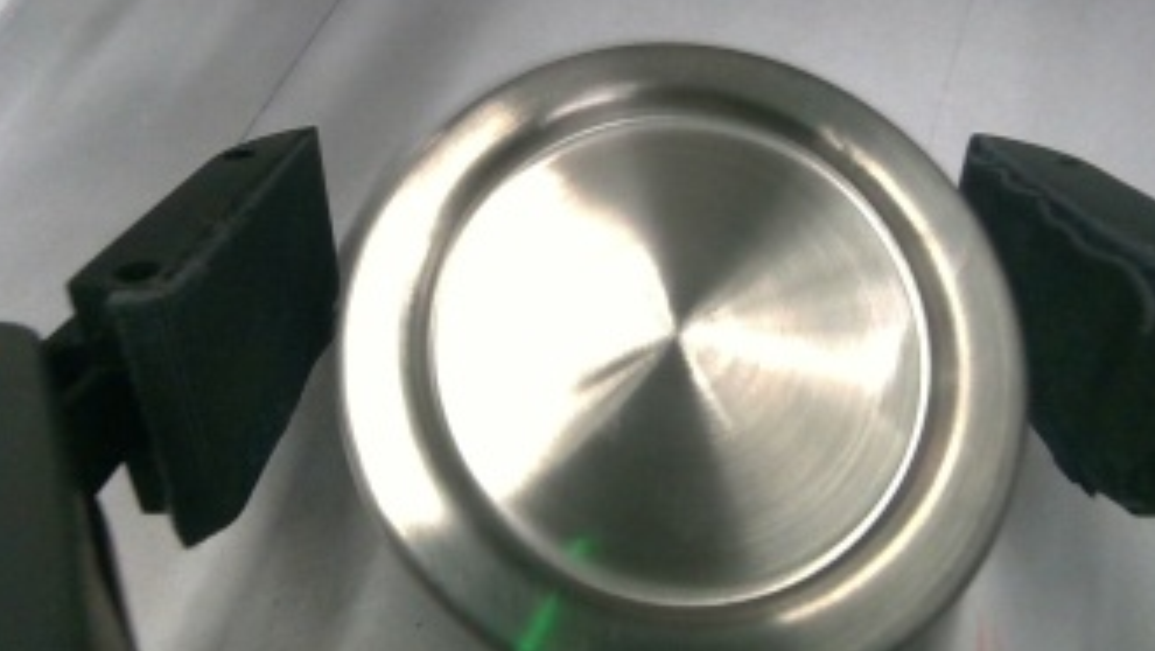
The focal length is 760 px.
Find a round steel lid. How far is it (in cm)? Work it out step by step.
Location: (680, 355)
Edge pixels: (344, 353), (1016, 353)
Span in the image = 1016 − 344 = 672 px
Actual span ≈ 6.4 cm
Depth = focal length × actual span / span in the image = 760 × 6.4 / 672 = 7.2 cm
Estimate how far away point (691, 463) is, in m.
0.075
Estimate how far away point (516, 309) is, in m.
0.081
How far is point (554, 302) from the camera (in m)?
0.081
